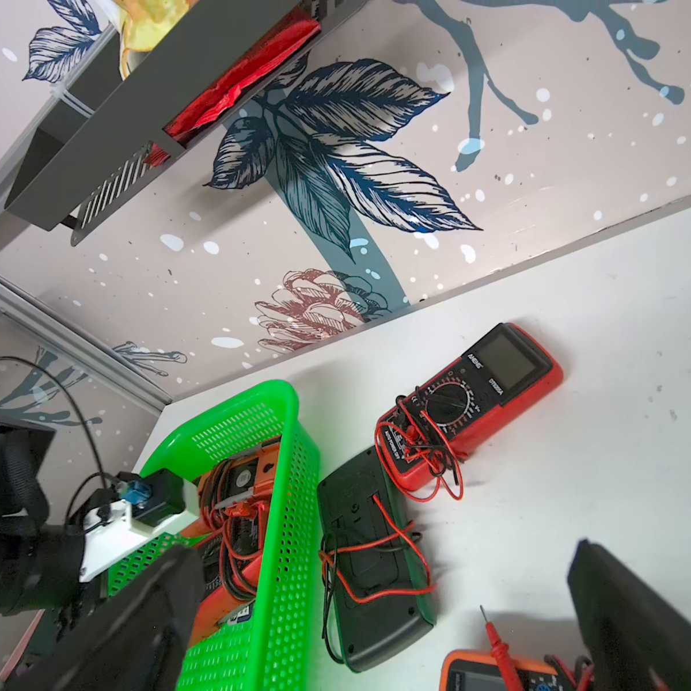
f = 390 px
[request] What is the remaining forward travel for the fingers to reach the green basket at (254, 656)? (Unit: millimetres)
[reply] 92 mm.
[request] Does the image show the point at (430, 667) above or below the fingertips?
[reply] Below.
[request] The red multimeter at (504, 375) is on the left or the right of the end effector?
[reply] Right.
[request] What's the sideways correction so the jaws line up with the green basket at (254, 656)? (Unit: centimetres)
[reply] Left 9.3 cm.
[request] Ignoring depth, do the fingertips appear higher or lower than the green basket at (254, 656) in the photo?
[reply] Higher.
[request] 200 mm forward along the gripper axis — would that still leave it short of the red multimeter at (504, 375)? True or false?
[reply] True.
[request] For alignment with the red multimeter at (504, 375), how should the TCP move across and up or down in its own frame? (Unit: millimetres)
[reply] Right 117 mm and down 109 mm.
